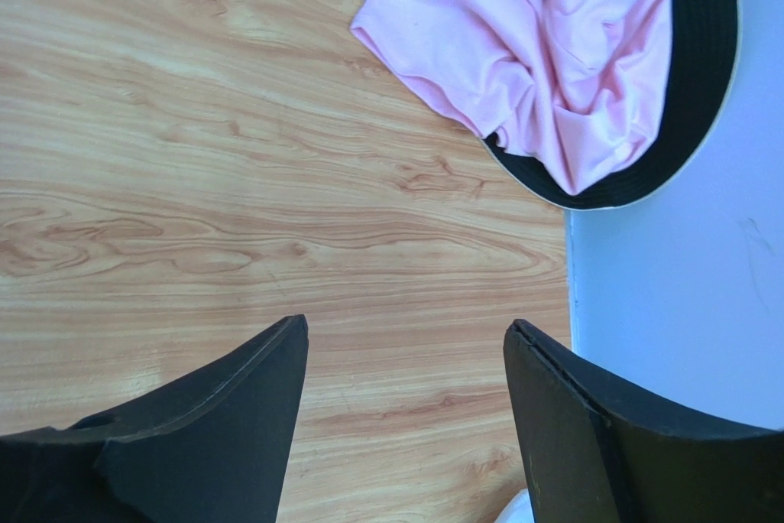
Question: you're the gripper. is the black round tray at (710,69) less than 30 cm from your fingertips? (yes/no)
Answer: no

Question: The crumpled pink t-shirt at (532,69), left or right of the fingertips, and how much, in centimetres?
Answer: For the crumpled pink t-shirt at (532,69): 9.7 cm to the right.

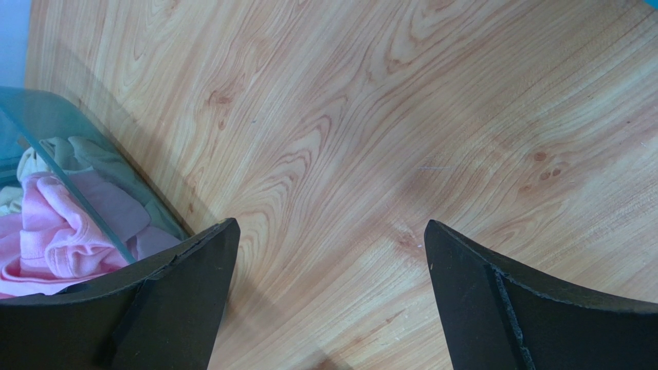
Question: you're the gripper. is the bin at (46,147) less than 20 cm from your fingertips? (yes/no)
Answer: no

